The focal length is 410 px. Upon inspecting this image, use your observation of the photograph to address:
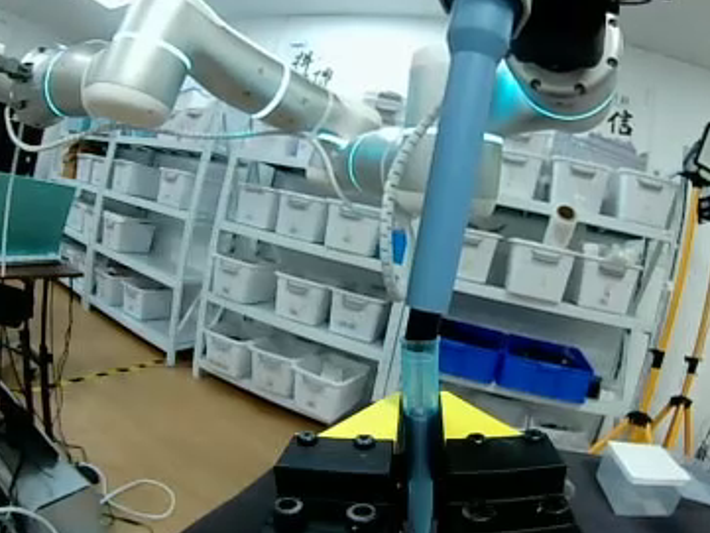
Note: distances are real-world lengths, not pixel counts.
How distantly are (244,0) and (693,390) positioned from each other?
4.132 meters

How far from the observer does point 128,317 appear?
2.700 m

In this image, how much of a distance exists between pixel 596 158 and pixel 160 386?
9.202 ft

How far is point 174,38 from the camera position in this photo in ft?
1.388

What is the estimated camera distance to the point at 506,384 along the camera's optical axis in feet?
5.429

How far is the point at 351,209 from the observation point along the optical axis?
1.946 meters

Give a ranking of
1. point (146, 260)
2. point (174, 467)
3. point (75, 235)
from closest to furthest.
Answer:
point (174, 467) → point (146, 260) → point (75, 235)

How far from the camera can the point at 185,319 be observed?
2.598 m

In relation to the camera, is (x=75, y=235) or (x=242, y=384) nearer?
(x=242, y=384)

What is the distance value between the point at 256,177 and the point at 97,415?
1.787 metres

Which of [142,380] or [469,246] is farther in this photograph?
[142,380]

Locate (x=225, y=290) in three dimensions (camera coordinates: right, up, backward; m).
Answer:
(-0.741, -0.136, -2.278)

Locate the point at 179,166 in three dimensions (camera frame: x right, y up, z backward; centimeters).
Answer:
(-142.4, 77.1, -305.0)

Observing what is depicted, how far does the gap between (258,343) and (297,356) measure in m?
0.237

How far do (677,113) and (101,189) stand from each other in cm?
412.9

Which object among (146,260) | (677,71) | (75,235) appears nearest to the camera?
(677,71)

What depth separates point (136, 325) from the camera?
8.625ft

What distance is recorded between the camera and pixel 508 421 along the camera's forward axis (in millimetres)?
1891

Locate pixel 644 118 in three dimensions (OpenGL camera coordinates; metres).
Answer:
(1.681, 0.876, -1.901)

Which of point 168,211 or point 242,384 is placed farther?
point 168,211

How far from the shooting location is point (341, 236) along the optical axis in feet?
6.557

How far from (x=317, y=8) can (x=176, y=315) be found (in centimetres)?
236.2

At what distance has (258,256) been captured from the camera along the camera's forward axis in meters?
2.775
